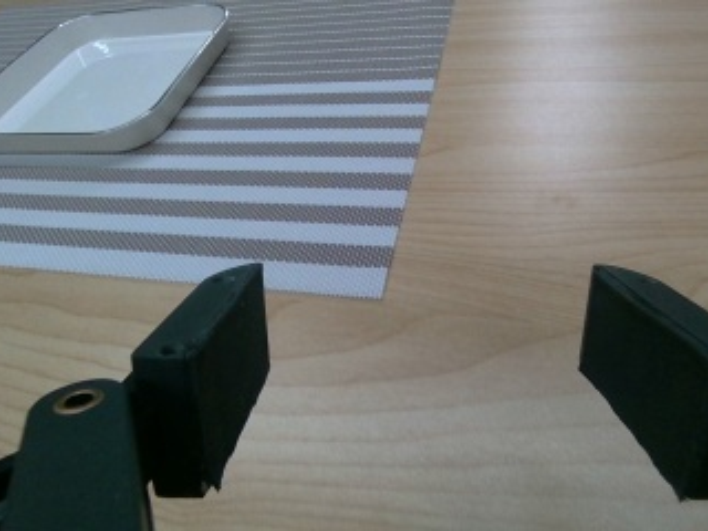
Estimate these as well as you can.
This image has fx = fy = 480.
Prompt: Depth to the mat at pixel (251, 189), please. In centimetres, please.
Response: approx. 24.4 cm

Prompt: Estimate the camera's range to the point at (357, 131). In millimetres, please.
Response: approx. 256 mm

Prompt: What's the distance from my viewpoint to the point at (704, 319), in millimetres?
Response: approx. 71 mm

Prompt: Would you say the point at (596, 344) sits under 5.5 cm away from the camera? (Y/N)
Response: N

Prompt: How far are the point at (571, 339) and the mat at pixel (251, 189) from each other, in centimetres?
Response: approx. 16.4 cm

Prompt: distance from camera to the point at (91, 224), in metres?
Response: approx. 0.252 m

